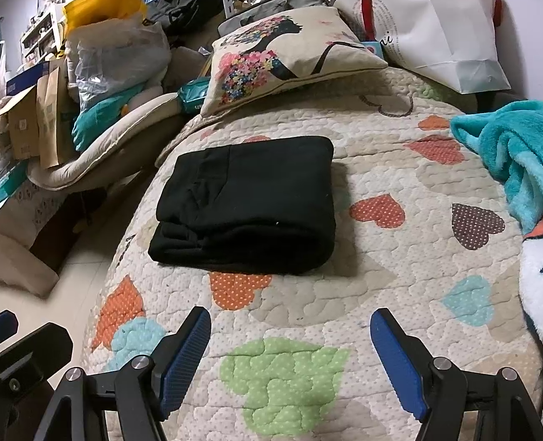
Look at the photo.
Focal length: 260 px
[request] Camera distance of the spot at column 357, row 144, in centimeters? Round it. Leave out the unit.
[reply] 38
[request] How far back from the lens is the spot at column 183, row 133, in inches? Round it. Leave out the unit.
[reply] 23
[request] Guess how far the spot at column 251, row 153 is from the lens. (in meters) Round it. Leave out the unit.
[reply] 0.32
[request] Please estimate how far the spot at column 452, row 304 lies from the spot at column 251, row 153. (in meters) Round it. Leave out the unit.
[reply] 0.28
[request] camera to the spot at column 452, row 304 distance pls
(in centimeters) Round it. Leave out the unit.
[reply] 18
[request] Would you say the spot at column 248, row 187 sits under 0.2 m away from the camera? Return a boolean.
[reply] False
